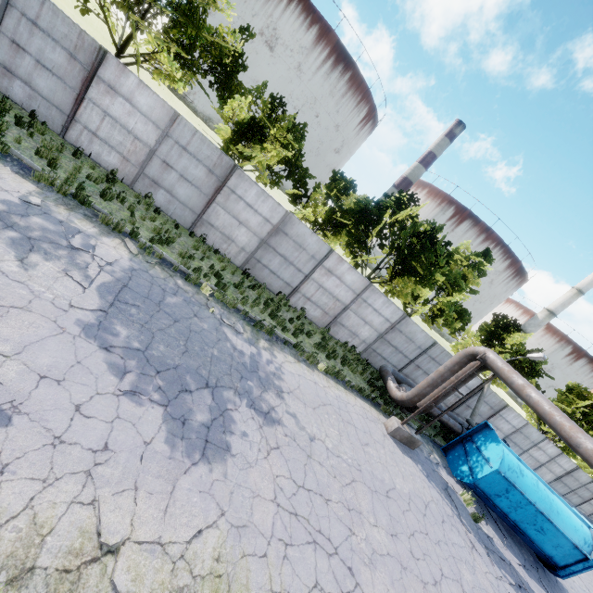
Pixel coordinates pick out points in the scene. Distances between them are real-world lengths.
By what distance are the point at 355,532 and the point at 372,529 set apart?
0.81 metres

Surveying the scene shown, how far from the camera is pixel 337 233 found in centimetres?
1877

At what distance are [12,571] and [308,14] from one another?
80689mm

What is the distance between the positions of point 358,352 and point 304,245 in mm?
7406

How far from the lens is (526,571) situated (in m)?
12.2

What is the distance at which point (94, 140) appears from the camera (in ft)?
39.0

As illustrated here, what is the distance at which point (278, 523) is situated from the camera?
5.90 metres

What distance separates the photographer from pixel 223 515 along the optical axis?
5258 millimetres

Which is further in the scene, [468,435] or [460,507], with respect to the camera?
[468,435]

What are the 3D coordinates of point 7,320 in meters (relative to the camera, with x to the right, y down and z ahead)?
(-5.01, 0.41, 5.15)

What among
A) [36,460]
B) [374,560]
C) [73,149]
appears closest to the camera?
[36,460]

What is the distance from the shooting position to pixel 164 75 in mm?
13688

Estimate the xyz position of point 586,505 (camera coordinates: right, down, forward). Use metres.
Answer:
(27.13, 19.51, 27.69)

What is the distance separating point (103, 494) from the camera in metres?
4.28

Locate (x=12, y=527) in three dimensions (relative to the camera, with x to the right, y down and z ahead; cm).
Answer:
(-331, 270, 346)

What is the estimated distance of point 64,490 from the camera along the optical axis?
158 inches

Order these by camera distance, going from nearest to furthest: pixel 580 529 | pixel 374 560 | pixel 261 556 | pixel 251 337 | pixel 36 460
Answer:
pixel 36 460 → pixel 261 556 → pixel 374 560 → pixel 251 337 → pixel 580 529

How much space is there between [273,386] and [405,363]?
11714 millimetres

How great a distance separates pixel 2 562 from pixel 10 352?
2.92 m

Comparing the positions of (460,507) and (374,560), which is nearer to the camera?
(374,560)

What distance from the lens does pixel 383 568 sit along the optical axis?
692 centimetres

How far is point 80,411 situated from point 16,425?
81 centimetres
